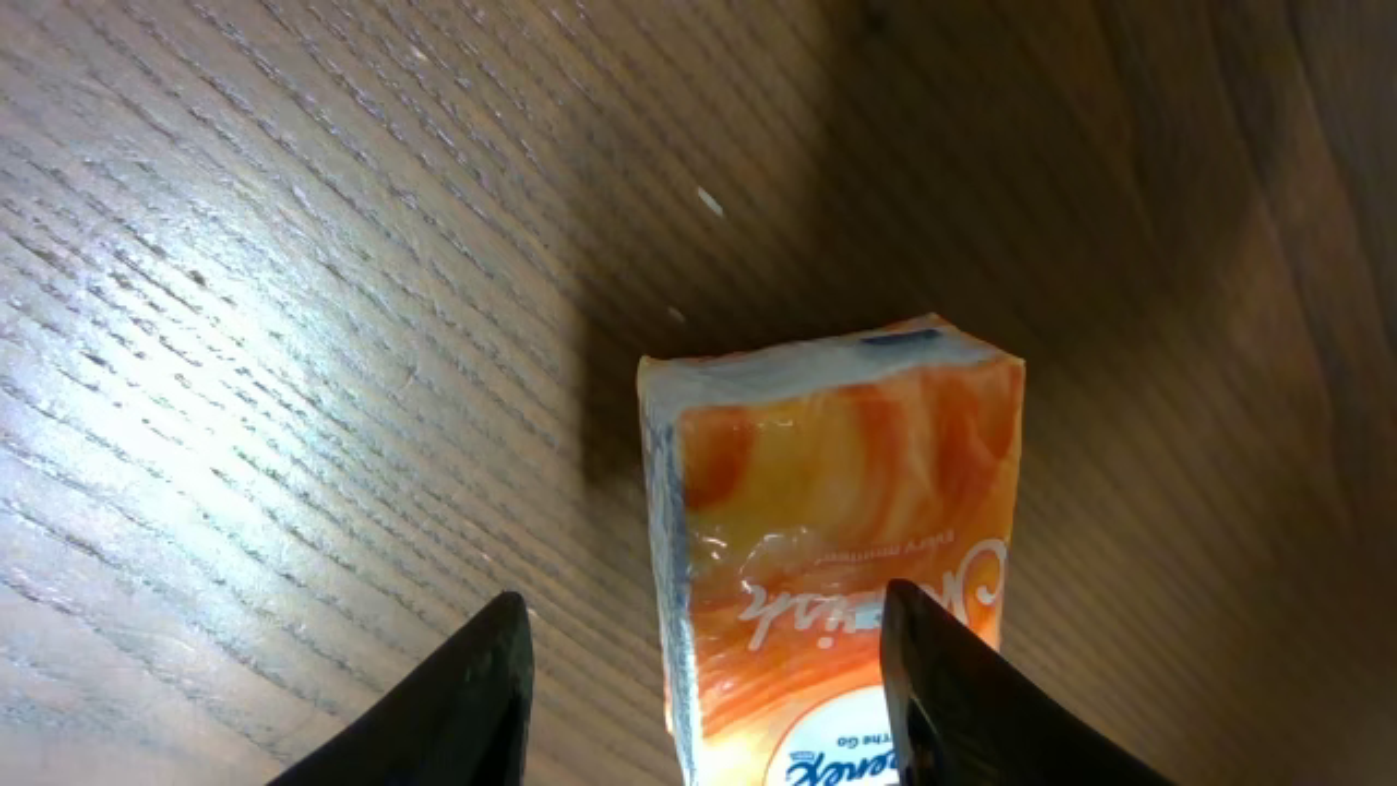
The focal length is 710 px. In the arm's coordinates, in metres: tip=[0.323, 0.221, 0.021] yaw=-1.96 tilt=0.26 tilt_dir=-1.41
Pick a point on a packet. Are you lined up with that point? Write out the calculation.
Packet: pixel (832, 446)
Going straight down, the gripper lands at: (688, 644)
Error right in the picture ≈ 0.018 m
Error up in the picture ≈ 0.028 m
Picture right, in the arm's axes = (cos(yaw), sin(yaw)) = (cos(-1.96), sin(-1.96)) = (-0.379, -0.925)
Picture up, in the arm's axes = (-sin(yaw), cos(yaw)) = (0.925, -0.379)
Move = error right * picture right + error up * picture up = 0.018 * (-0.379, -0.925) + 0.028 * (0.925, -0.379) = (0.019, -0.027) m
Goal = tip + move = (0.323, 0.221) + (0.019, -0.027) = (0.342, 0.194) m
Distance to move = sqrt(0.019^2 + (-0.027)^2) = 0.033 m
Lined up (within 0.02 m)? 0.033 >= 0.02, so no
